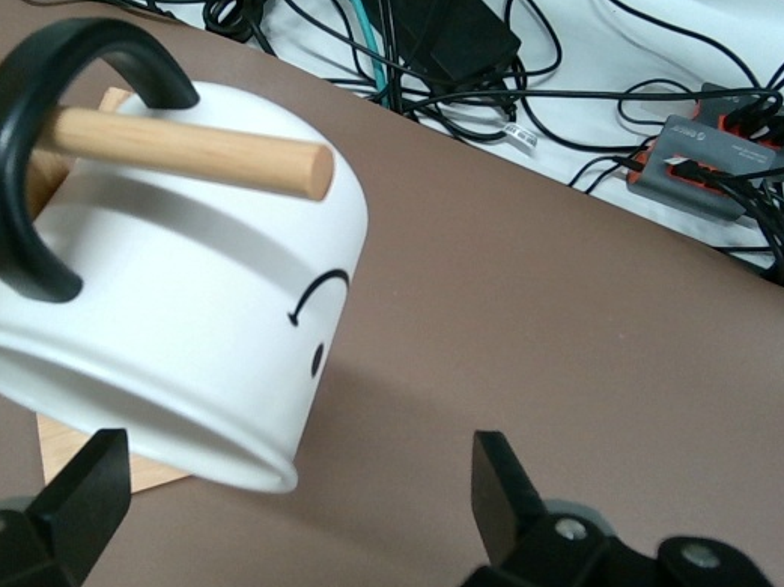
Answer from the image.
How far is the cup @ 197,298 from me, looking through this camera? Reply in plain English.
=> Looking through the camera, the cup @ 197,298 is about 12.7 centimetres away.
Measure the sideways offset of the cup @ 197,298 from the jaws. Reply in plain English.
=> Relative to the jaws, the side-to-side position of the cup @ 197,298 is 2.0 centimetres to the left.
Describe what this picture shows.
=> A white mug with a simple drawn face and a black handle hangs tilted by a wooden peg over a brown surface, with open black gripper jaws below and tangled cables and a grey and orange box behind.
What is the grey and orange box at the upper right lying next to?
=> It is lying among black cables on a white surface.
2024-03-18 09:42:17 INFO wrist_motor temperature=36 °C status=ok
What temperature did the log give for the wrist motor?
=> 36 °C
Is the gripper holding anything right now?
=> No, its black jaws are open with nothing held between them.
